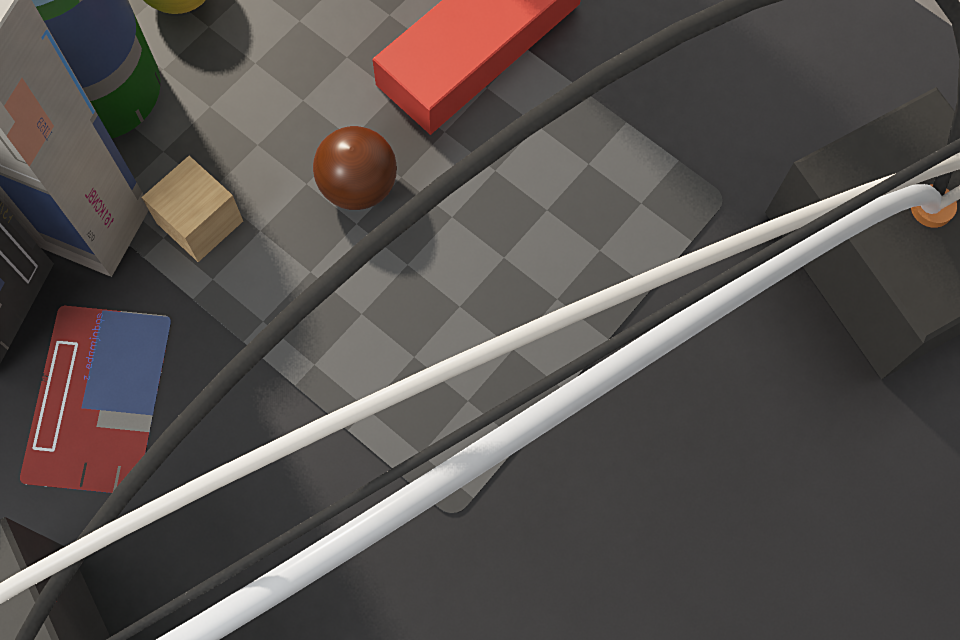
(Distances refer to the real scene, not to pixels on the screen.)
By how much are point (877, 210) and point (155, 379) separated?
0.33 metres

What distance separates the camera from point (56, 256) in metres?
0.58

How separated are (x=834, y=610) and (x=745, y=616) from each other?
0.04 meters

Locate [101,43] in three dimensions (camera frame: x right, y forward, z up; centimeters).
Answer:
(-16.6, 53.2, 12.1)

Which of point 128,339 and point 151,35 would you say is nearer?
point 128,339

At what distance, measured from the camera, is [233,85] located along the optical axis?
61.4cm

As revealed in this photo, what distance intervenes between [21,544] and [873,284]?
1.208 feet

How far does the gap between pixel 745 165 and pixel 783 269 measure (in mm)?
203

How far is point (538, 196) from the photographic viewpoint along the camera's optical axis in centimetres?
59.6

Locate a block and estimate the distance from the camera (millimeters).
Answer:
(193, 208), 559 millimeters

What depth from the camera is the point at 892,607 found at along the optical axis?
535mm

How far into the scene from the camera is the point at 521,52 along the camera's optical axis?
2.029ft

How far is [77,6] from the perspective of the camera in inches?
19.79

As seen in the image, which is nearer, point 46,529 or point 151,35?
point 46,529

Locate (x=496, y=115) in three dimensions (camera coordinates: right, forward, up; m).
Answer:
(0.008, 0.610, 0.103)

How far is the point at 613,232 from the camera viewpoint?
590 millimetres

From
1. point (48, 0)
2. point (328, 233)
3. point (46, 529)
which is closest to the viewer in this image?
point (48, 0)

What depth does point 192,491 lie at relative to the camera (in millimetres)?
309

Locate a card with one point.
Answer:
(95, 398)
